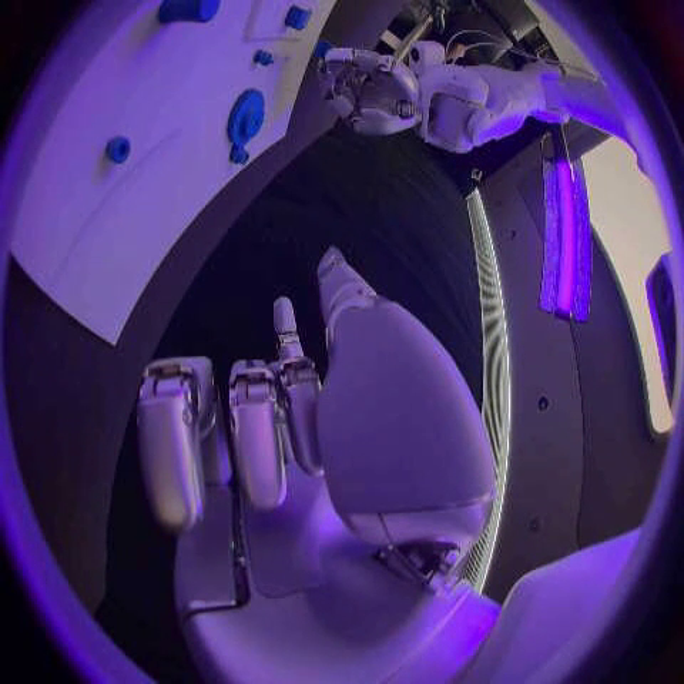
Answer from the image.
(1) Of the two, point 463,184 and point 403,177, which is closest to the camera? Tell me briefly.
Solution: Point 403,177, by the look of it.
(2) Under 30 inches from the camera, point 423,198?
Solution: no
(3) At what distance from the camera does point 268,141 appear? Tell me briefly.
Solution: About 9.9 inches from the camera.
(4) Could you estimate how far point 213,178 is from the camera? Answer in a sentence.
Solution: It's 7.3 inches away.
